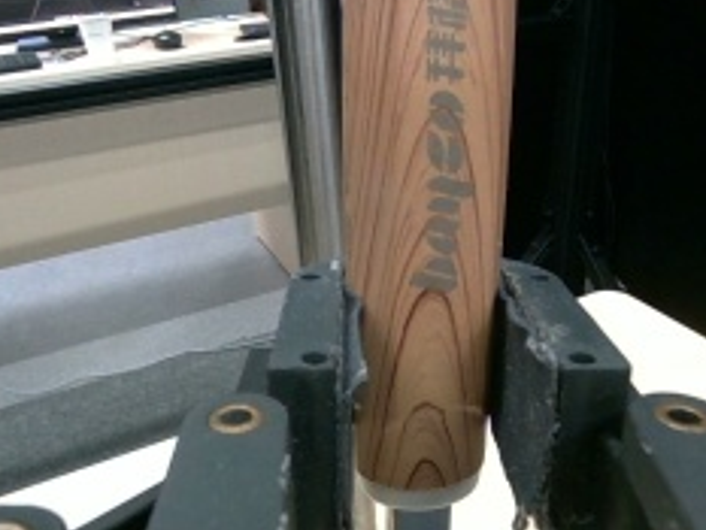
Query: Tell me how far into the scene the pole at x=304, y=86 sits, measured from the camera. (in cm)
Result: 17.0 centimetres
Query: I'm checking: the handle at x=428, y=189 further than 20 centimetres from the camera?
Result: No
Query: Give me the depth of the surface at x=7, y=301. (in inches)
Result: 76.3 inches
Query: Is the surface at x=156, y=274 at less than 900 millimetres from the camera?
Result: No
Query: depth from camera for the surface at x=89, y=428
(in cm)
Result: 143.7 centimetres
